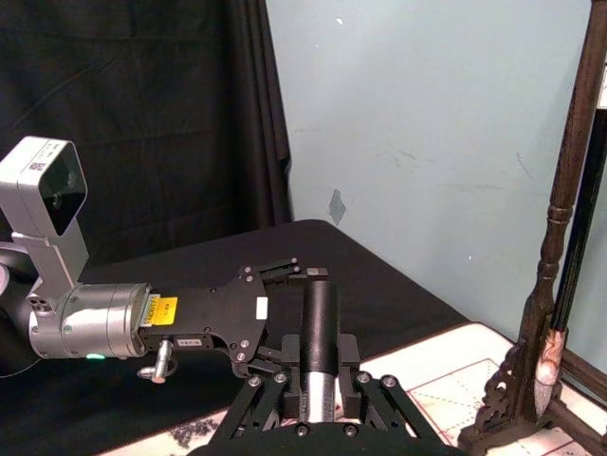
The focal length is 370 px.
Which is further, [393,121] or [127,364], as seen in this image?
[393,121]

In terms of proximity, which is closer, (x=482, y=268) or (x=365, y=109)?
(x=482, y=268)

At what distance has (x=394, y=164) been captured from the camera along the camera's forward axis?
21.64 inches

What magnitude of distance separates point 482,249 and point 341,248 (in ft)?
0.815

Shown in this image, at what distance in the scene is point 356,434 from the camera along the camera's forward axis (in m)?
0.111

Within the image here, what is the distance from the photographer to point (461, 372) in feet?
1.248

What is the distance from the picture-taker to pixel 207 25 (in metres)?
0.854

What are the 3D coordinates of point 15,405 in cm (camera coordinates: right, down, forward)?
(-32.0, 19.6, 40.9)

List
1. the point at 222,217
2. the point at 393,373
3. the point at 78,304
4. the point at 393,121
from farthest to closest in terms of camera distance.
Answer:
1. the point at 222,217
2. the point at 393,121
3. the point at 393,373
4. the point at 78,304

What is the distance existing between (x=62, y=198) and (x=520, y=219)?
398 mm

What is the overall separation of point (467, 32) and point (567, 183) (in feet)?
0.785

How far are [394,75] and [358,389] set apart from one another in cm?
46.3

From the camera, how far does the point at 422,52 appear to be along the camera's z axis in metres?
0.451

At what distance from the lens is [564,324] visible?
237 mm

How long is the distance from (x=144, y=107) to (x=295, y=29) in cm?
38.4

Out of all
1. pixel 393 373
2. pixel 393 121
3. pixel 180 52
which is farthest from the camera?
pixel 180 52

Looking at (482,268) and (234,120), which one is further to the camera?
(234,120)

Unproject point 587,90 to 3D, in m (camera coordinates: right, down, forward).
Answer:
(0.156, -0.076, 0.203)

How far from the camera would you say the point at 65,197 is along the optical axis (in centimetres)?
21.6

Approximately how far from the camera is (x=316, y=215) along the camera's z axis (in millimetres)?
837

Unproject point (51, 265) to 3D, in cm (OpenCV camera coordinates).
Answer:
(-16.0, 2.3, 23.4)

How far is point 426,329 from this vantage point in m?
0.445

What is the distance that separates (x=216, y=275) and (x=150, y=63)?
534 millimetres
